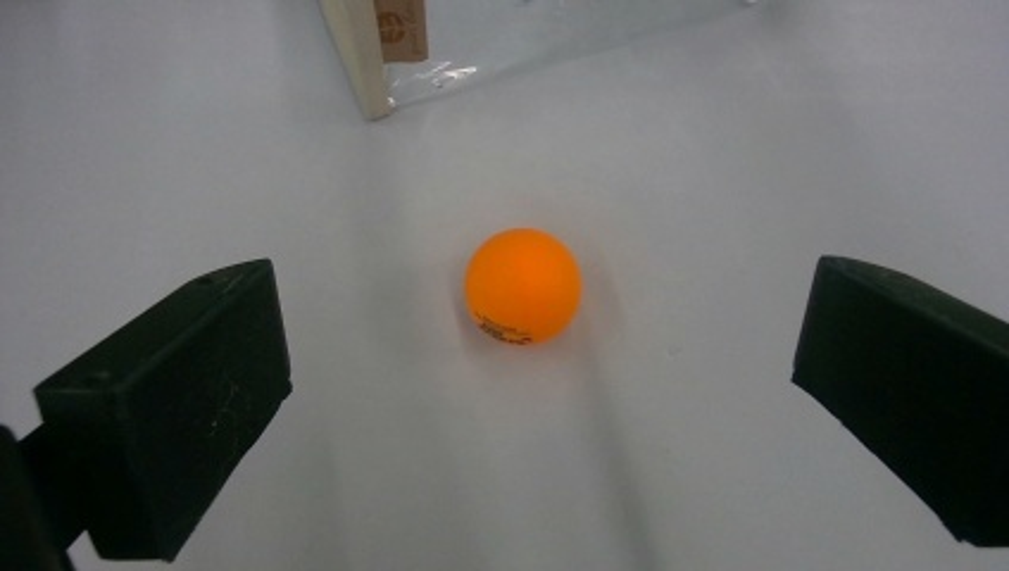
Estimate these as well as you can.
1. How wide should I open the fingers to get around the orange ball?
3.7 cm
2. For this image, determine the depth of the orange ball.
16.1 cm
